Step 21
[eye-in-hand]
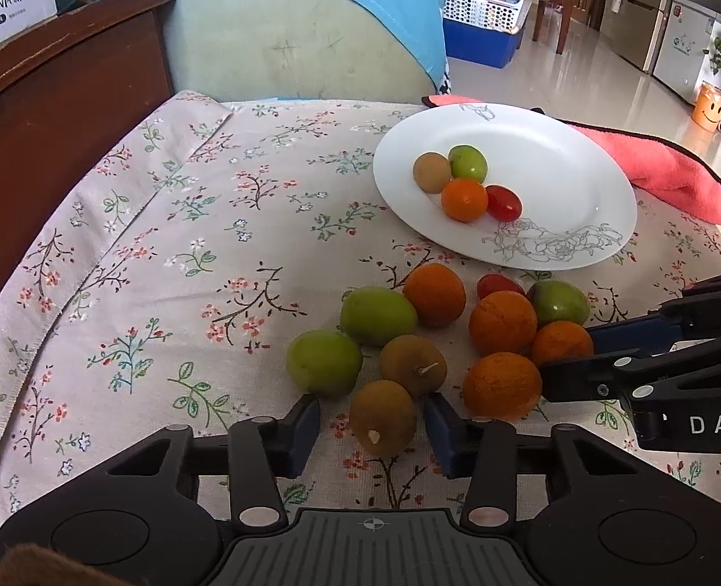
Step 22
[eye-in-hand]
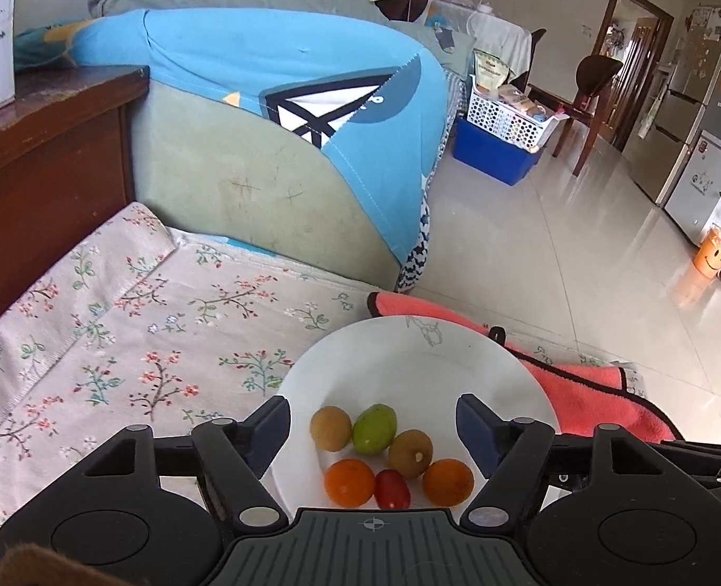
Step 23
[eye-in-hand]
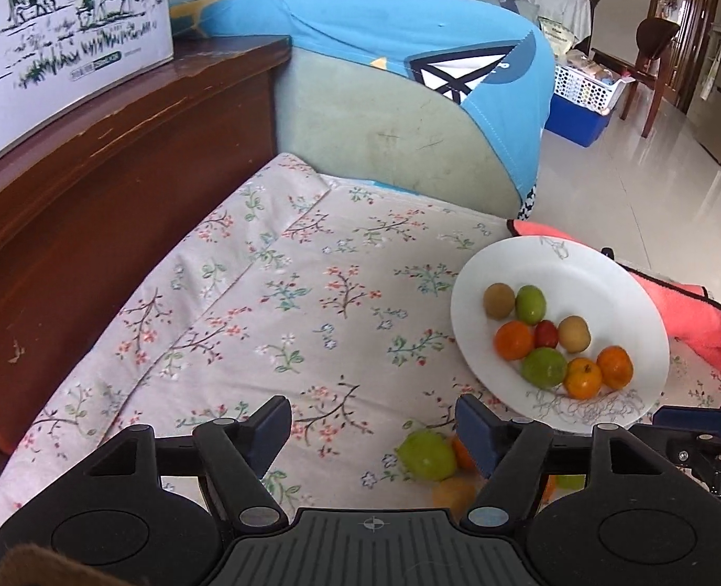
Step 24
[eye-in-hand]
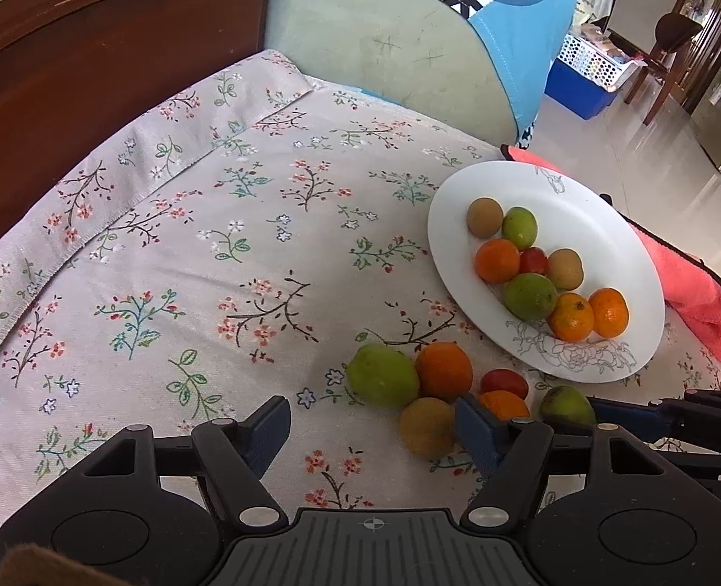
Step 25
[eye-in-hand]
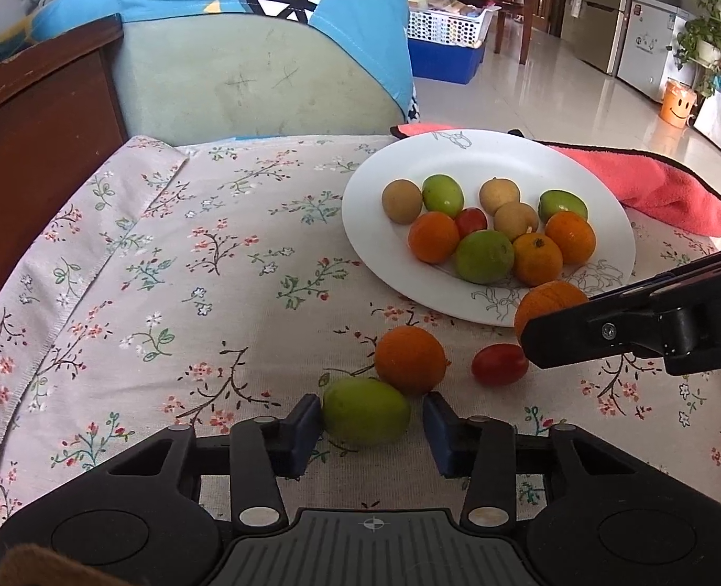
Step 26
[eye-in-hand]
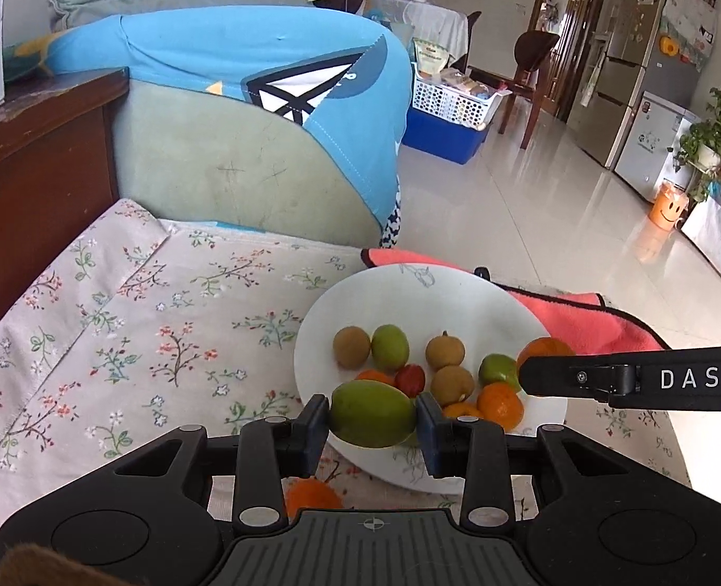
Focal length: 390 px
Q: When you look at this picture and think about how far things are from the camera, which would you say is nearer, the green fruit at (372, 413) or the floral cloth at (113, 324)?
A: the green fruit
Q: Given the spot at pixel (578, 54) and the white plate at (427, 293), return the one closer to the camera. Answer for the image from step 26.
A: the white plate at (427, 293)
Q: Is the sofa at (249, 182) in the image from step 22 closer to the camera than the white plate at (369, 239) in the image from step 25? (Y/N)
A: N
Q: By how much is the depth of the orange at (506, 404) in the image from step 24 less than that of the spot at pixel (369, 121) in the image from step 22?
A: 131 millimeters
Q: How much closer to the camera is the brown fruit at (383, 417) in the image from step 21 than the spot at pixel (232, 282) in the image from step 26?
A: 200 millimeters
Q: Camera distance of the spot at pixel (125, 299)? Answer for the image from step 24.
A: approx. 203 millimeters
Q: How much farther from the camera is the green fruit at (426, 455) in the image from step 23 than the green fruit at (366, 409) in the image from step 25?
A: 69 millimeters
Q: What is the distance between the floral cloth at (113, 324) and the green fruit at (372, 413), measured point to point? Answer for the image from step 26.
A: approx. 257 millimeters
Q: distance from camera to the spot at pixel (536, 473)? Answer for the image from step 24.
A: approx. 70 millimeters
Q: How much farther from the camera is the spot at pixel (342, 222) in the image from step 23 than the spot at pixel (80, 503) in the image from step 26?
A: 367 millimeters
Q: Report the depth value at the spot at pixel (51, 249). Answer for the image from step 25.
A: approx. 221 millimeters
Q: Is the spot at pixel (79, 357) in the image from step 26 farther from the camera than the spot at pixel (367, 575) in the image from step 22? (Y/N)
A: Y
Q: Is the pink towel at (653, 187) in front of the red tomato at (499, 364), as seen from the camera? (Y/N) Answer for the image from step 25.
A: N
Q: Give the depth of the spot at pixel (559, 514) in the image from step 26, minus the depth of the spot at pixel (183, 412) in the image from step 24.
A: -119 millimeters
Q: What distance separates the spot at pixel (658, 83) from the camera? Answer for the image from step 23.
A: approx. 1569 millimeters
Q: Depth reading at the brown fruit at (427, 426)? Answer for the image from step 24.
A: approx. 167 millimeters
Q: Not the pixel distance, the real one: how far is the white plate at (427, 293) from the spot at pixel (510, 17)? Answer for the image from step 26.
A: approx. 4856 millimeters
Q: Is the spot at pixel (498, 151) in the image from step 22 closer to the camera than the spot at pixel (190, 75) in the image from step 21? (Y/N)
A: N
